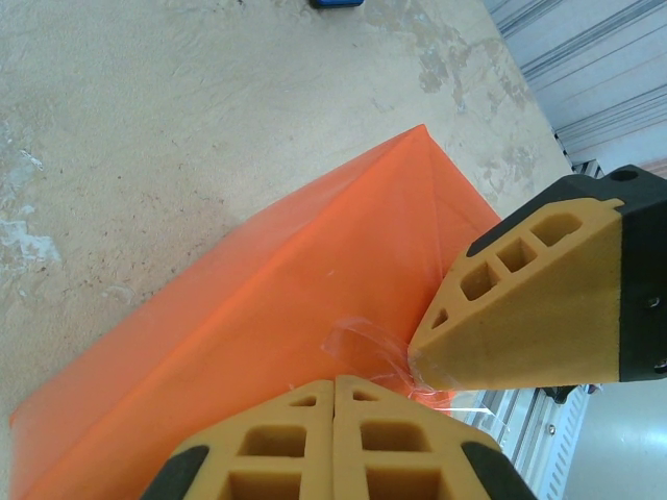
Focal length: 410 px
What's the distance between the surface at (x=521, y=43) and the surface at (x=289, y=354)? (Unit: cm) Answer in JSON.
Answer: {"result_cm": 67.8}
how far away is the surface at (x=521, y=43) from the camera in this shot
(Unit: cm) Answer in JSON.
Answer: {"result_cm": 60.2}
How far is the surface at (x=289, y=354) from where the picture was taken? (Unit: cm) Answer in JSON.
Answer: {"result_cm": 8.8}
